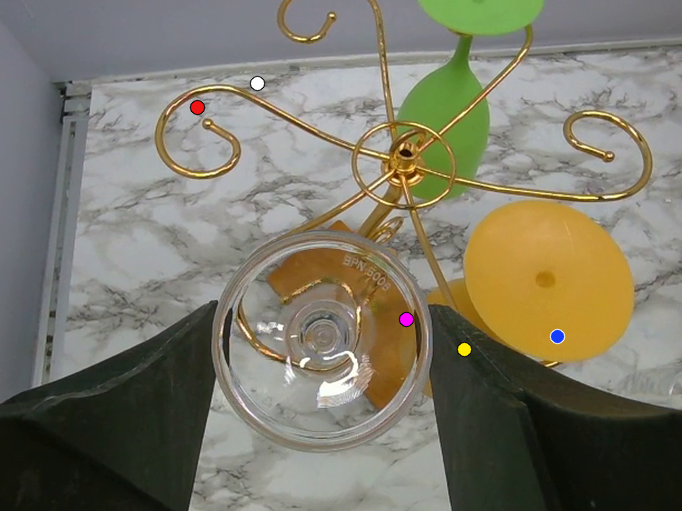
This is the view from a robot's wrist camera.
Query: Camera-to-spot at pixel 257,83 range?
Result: 66.2 centimetres
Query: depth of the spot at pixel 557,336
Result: 17.7 centimetres
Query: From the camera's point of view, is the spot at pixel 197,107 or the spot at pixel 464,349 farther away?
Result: the spot at pixel 197,107
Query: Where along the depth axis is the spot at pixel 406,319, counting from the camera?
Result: 13.8 centimetres
